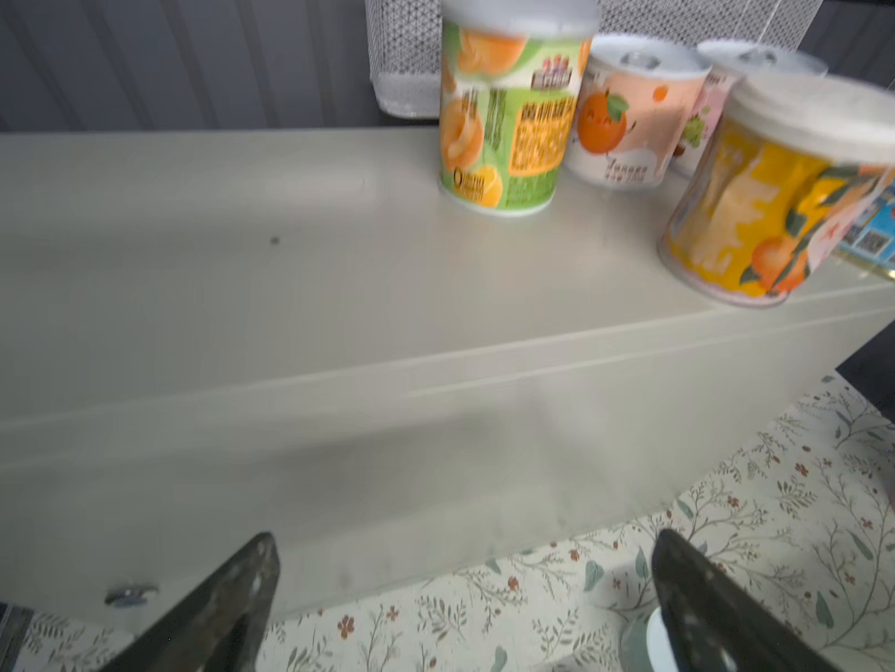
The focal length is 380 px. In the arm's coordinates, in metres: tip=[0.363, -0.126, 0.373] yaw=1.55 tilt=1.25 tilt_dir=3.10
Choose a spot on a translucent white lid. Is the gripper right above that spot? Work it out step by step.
Translucent white lid: pixel (650, 57)
Spot straight below the gripper: (458, 566)
Error right in the image ≈ 0.111 m
Error up in the image ≈ 0.233 m
Image right, in the arm's axes = (cos(yaw), sin(yaw)) = (cos(1.55), sin(1.55)) = (0.021, 1.000)
Image up, in the arm's axes = (-sin(yaw), cos(yaw)) = (-1.000, 0.021)
Move = error right × image right + error up × image up = 0.111 × (0.021, 1.000) + 0.233 × (-1.000, 0.021) = (-0.231, 0.116) m
New position = tip + move = (0.363, -0.126) + (-0.231, 0.116) = (0.132, -0.010) m
Distance to move = √((-0.231)² + 0.116²) = 0.258 m
Lined up (within 0.02 m)? 0.258 ≥ 0.02, so no
